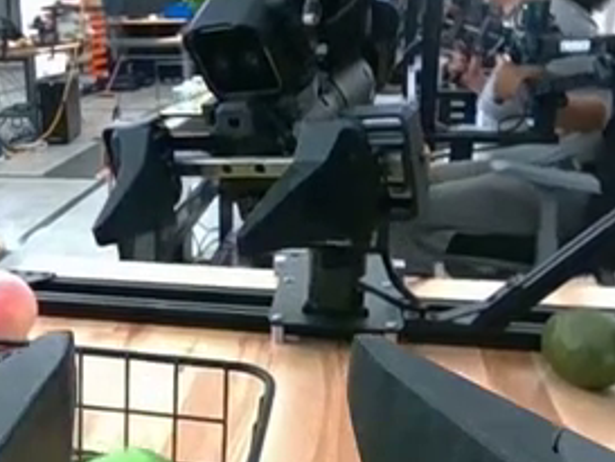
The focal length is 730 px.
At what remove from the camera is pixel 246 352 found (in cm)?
71.4

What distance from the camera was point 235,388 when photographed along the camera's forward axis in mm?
647

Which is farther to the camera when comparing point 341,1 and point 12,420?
point 341,1

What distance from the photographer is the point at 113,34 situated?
17.823 feet

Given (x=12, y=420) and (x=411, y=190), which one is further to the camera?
(x=411, y=190)

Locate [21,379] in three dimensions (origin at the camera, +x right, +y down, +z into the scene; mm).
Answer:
(-34, 18, 81)

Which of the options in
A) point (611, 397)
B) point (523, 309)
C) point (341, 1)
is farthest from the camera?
point (523, 309)

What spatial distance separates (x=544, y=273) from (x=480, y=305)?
66mm

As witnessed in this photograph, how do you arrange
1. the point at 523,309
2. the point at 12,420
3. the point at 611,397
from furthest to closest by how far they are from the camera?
the point at 523,309 > the point at 611,397 > the point at 12,420

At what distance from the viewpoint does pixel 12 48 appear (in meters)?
5.330

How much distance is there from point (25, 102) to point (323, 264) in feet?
18.261

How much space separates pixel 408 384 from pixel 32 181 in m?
5.173

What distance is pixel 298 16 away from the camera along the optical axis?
39.5 centimetres

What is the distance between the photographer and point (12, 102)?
5.726 metres

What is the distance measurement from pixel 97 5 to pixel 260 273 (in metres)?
5.042

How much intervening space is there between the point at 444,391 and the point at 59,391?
0.046 metres

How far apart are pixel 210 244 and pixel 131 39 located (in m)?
3.254

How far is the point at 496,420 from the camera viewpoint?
0.267 ft

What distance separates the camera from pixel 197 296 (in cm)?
81.5

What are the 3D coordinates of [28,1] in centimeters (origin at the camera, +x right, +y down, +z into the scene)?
(-211.6, -176.1, 528.8)

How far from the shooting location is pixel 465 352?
2.425 feet

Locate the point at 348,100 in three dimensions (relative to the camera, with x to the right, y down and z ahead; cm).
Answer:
(2.0, -7.1, 41.1)
